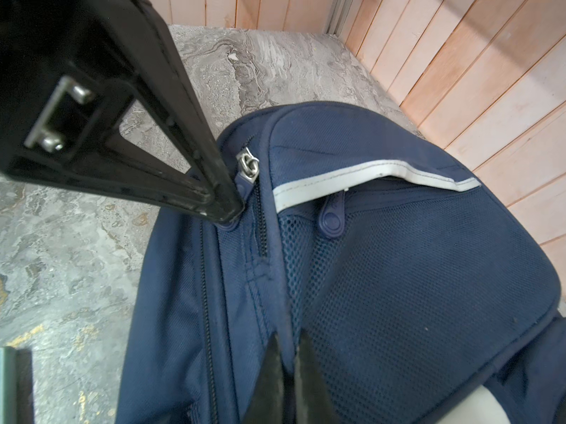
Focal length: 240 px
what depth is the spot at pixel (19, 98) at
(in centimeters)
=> Maybe 6.7 centimeters.
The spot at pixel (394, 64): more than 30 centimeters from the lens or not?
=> yes
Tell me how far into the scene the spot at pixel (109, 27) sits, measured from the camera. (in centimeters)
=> Maybe 6.1 centimeters.
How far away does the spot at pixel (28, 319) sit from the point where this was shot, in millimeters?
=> The spot at pixel (28, 319) sits about 191 millimeters away.
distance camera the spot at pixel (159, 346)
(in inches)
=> Maybe 4.9 inches.
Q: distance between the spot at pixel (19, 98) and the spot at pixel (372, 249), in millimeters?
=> Straight line: 144 millimeters.
